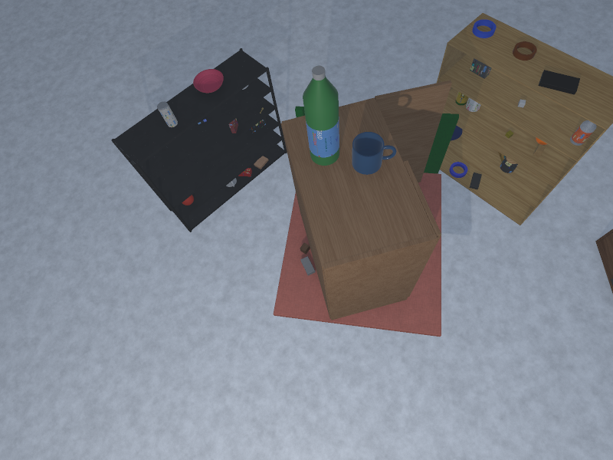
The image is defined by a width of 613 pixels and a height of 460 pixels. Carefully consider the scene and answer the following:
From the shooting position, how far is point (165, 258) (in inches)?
98.76

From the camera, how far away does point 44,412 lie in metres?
2.165

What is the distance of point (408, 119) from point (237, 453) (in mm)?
1794

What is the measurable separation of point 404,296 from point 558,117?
1245 mm

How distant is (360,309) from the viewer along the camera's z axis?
58.86 inches

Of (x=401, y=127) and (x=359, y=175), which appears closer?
(x=359, y=175)

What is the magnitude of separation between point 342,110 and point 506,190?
67.68 inches

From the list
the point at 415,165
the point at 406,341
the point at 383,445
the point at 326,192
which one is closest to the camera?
the point at 326,192

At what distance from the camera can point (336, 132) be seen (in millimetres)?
1049

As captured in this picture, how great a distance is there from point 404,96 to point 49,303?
2427 millimetres

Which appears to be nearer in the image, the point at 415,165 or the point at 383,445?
the point at 415,165

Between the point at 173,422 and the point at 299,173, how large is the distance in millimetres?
1661

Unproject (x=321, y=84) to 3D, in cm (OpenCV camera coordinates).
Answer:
(3.5, -33.8, 91.0)

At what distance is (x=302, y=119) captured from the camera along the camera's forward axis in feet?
4.054

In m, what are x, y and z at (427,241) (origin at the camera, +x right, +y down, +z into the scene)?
(0.318, 0.031, 1.025)

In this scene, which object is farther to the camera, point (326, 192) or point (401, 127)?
point (401, 127)

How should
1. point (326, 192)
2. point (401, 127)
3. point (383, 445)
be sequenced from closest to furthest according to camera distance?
1. point (326, 192)
2. point (401, 127)
3. point (383, 445)

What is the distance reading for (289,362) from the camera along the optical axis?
2.163m

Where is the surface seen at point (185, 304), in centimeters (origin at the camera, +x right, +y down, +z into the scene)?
(-72.9, 45.1, 236.2)

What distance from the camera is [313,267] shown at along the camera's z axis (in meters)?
1.612

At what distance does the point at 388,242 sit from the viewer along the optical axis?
1029 mm

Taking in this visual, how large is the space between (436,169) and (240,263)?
1.284m

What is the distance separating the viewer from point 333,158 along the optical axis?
3.721 ft
